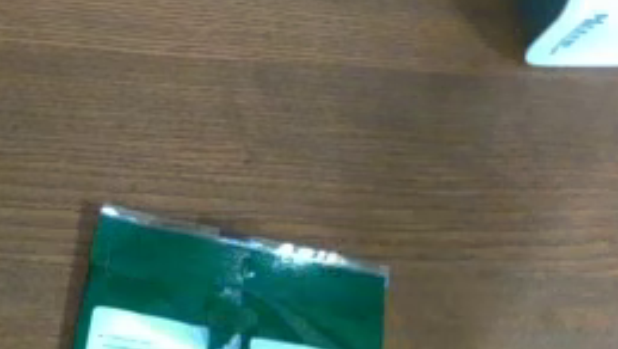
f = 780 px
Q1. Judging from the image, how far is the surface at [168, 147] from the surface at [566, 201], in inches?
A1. 8.3 in

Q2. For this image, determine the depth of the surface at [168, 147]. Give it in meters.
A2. 0.362 m

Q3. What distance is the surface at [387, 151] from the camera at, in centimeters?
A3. 40.0 cm

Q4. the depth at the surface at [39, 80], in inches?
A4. 13.7 in

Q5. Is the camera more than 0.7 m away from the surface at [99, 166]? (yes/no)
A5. No

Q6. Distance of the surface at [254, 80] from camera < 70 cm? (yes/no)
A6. Yes

